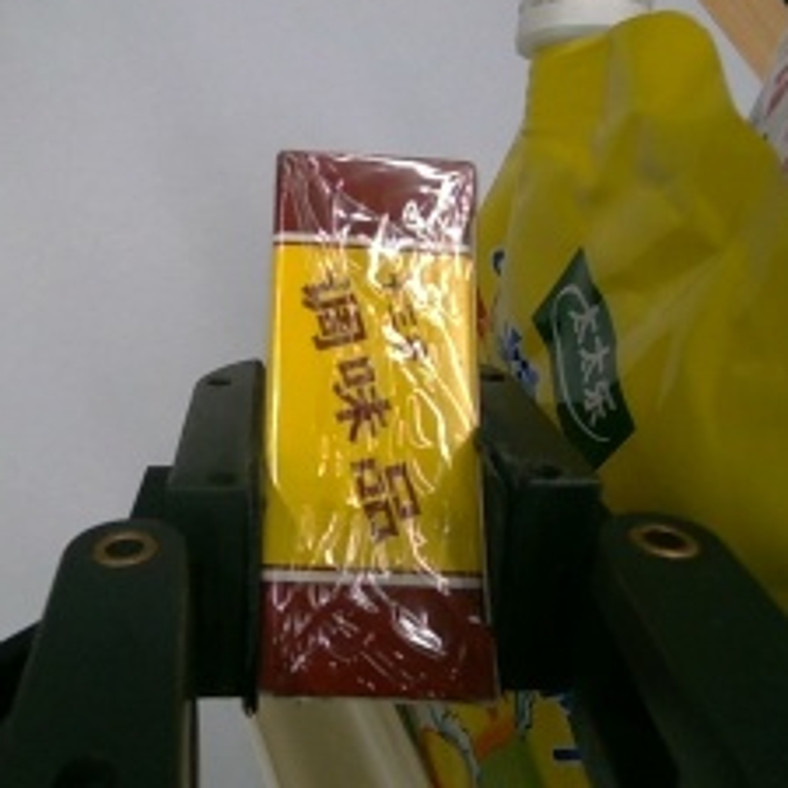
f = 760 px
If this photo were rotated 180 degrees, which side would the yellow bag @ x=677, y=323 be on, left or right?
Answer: left
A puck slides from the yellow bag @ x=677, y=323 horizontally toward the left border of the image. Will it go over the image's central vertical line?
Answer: yes
